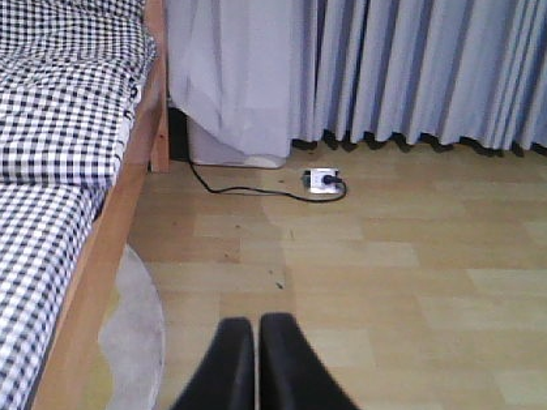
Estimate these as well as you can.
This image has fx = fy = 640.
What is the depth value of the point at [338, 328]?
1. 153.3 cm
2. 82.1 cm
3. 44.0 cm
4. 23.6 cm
1. 153.3 cm
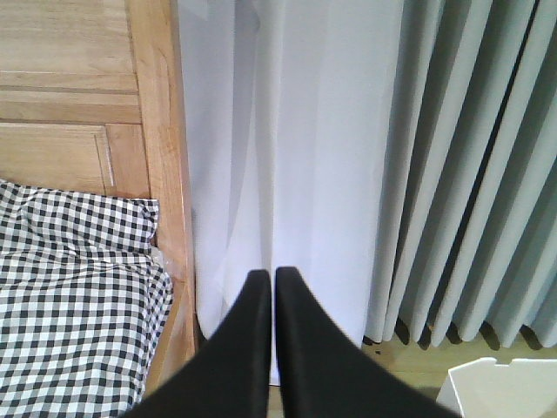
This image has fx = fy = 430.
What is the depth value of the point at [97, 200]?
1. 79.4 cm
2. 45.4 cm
1. 79.4 cm
